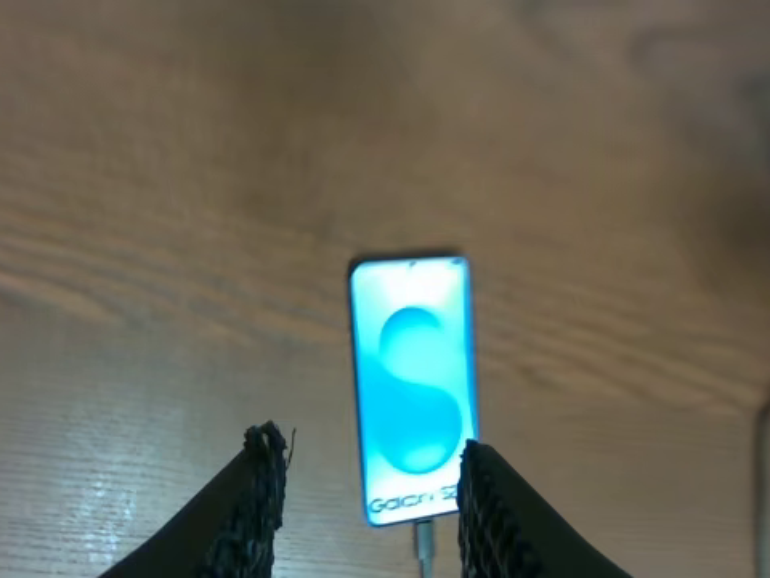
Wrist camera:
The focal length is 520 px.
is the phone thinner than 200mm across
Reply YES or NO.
YES
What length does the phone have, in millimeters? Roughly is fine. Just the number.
159
